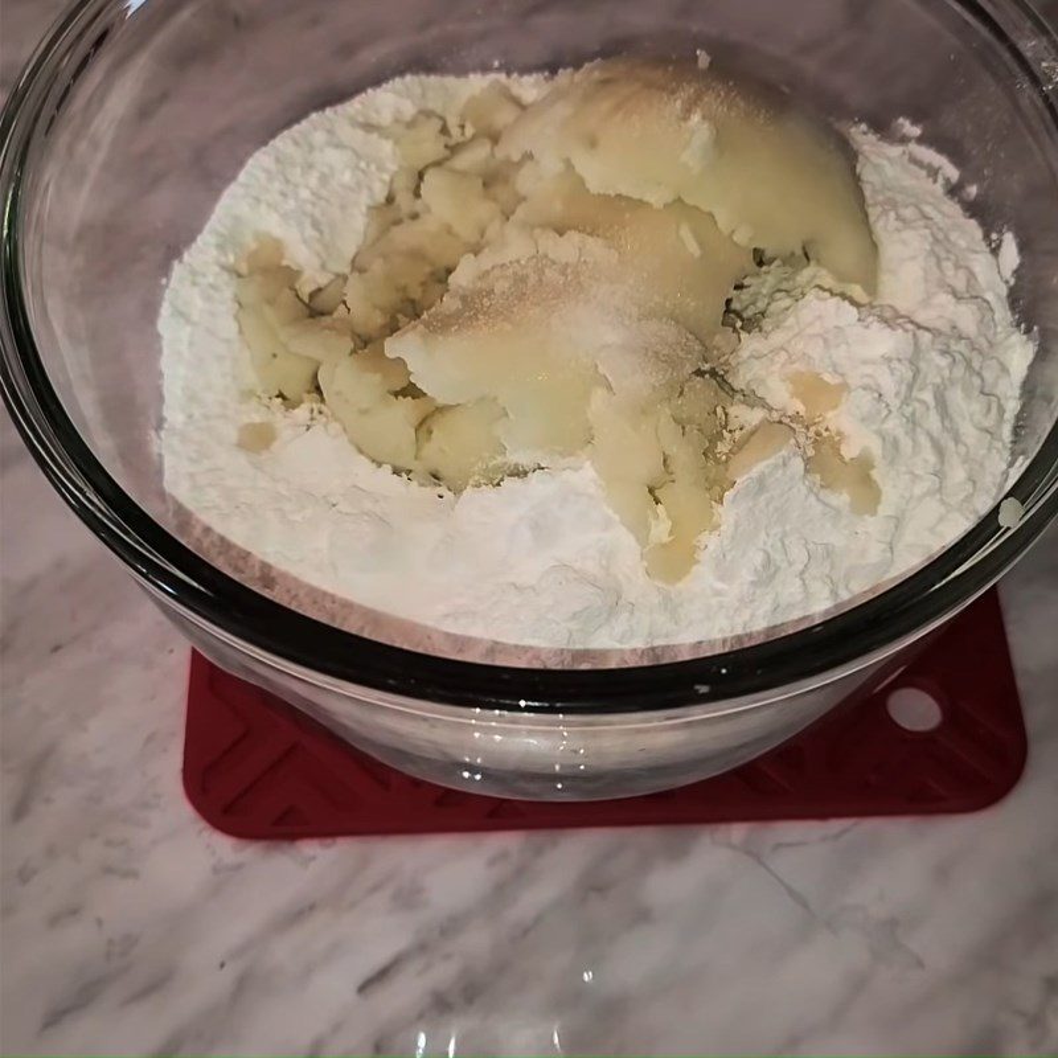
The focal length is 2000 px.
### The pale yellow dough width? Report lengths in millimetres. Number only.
132

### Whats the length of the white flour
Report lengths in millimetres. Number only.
175

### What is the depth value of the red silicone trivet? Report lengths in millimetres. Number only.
447

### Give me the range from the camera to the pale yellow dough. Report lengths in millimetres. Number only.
408

